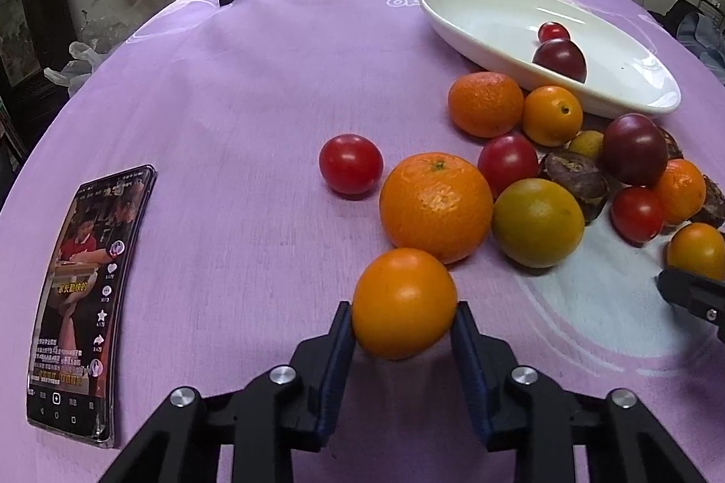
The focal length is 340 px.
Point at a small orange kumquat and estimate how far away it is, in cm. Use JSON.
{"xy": [404, 302], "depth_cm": 9.9}
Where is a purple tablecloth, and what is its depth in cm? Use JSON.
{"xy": [242, 98], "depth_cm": 20.2}
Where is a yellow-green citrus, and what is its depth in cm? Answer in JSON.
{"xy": [538, 222], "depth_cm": 12.1}
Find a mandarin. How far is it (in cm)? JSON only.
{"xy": [436, 206], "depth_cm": 11.7}
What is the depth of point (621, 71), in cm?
26.7
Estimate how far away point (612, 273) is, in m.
0.142
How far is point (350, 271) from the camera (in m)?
0.138
